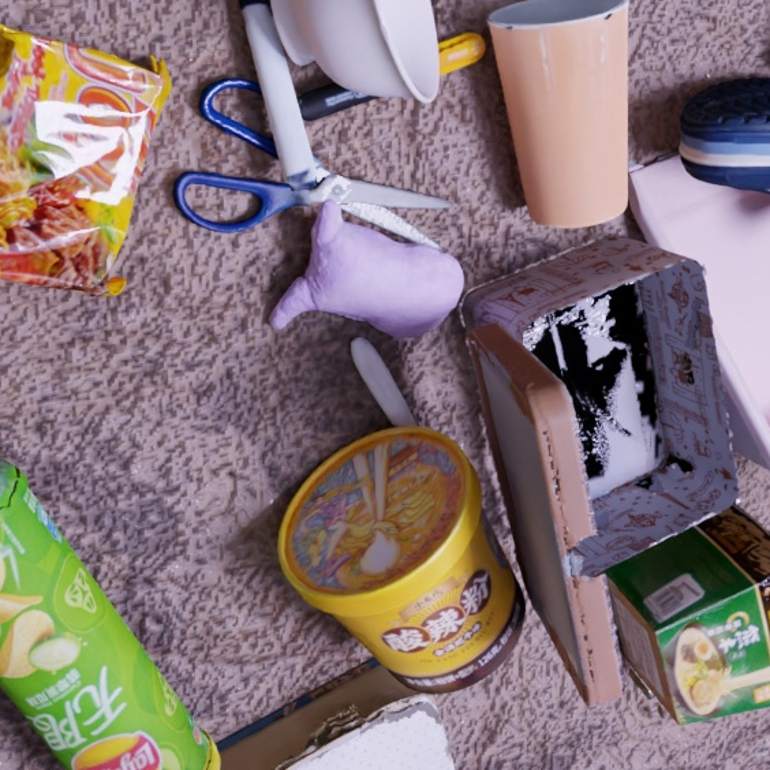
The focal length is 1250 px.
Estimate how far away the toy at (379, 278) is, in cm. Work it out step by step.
Endpoints: (311, 233), (460, 300)
Real span ≈ 9.2 cm
Span in the image = √((460 - 311)² + (300 - 233)²) = 163 px
Distance = focal length × real span / span in the image = 1250 × 9.2 / 163 = 70.6 cm
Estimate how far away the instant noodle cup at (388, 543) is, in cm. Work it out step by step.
Endpoints: (350, 442), (446, 693)
Real span ≈ 15.3 cm
Span in the image = √((446 - 350)² + (693 - 442)²) = 269 px
Distance = focal length × real span / span in the image = 1250 × 15.3 / 269 = 71.1 cm
